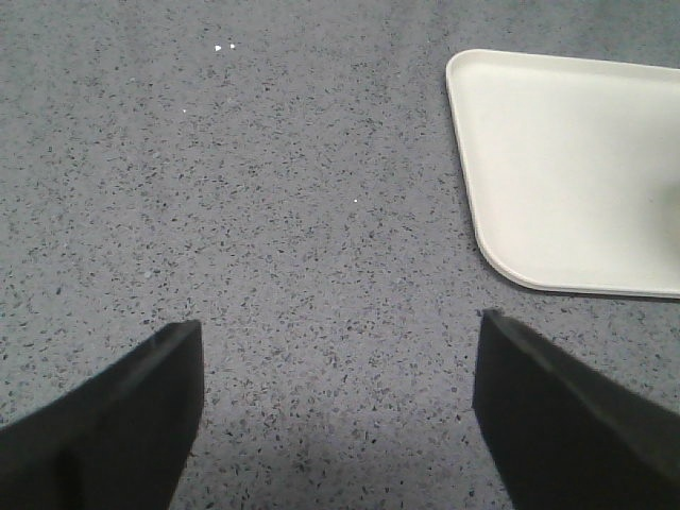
lens-to-point at <546, 236> distance ... 32.4cm
Euclidean the point at <546, 236>–the point at <226, 306> ... 19.6cm
point-to-point distance the point at <448, 120>–the point at <320, 419> ... 23.3cm
the point at <448, 120> compared to the point at <321, 356>, nearer ... the point at <321, 356>
camera range to the point at <266, 100> ... 36.9cm
the point at <215, 250> depth (from camera) ... 29.1cm
estimated depth of the point at <226, 306> ... 27.2cm
the point at <320, 419> camera depth ... 24.4cm
